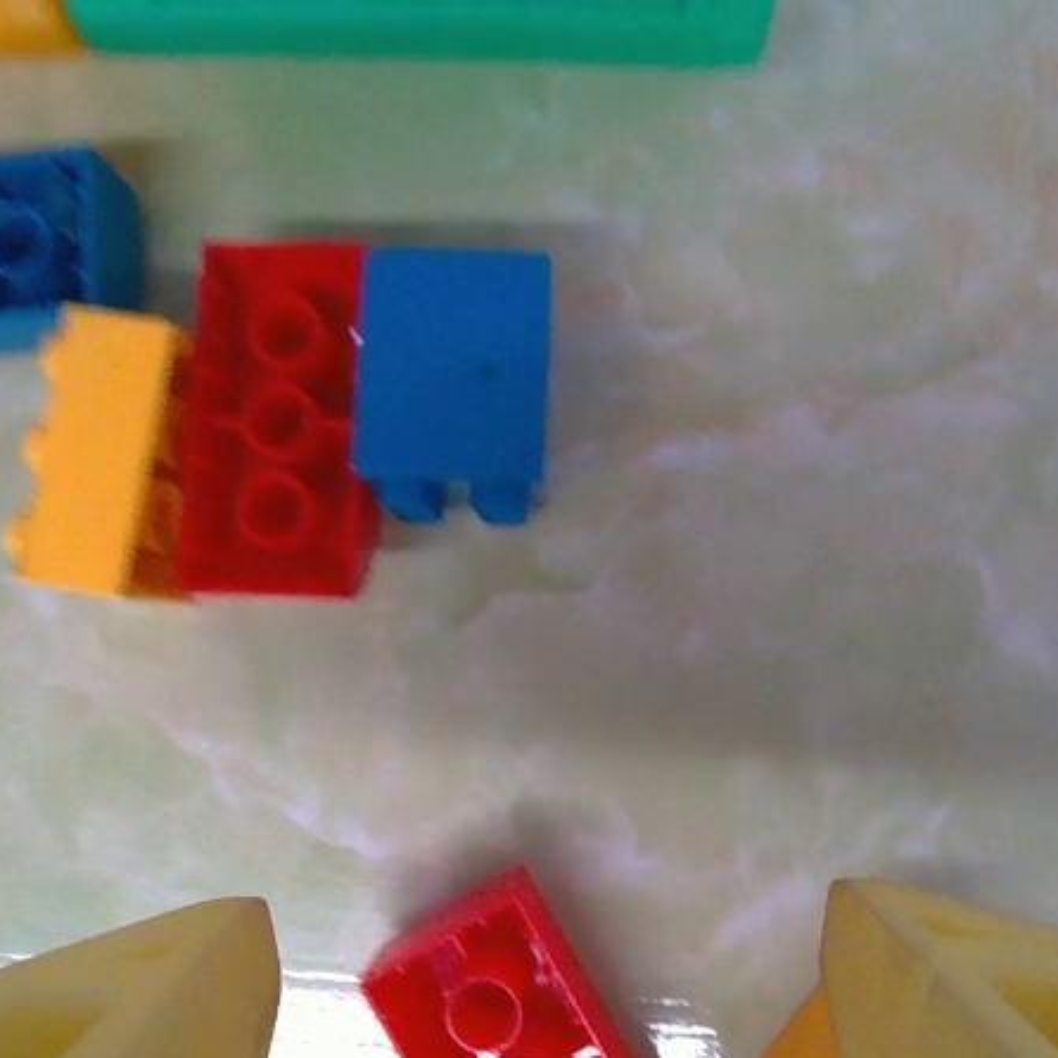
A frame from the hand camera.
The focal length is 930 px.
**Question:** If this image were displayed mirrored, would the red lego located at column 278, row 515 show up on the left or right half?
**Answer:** right

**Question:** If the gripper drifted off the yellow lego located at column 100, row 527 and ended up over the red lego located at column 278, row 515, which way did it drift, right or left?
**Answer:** right

